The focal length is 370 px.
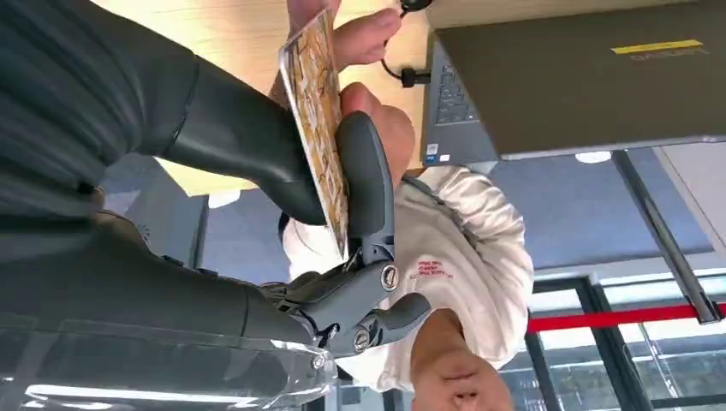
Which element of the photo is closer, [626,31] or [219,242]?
[626,31]

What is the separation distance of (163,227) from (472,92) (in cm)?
132.8

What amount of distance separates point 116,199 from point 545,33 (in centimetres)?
228.1

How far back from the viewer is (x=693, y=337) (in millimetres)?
3164

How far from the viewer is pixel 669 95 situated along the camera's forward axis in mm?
280

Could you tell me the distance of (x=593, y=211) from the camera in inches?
96.15

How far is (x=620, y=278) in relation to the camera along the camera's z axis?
3.361m

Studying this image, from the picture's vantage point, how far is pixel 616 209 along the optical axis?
2.433 meters

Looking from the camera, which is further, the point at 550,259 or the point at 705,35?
the point at 550,259

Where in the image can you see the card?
(316, 111)

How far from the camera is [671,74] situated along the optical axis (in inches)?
11.91

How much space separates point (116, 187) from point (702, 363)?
4.515m

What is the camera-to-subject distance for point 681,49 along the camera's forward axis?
333 mm

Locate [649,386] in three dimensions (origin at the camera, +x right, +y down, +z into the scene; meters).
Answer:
(2.386, 1.492, 3.062)

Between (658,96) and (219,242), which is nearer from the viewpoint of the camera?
(658,96)

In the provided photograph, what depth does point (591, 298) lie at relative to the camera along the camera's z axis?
330.1 centimetres

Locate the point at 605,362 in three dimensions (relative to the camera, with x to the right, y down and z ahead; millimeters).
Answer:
(2091, 1336, 3168)

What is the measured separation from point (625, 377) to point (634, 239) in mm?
1158
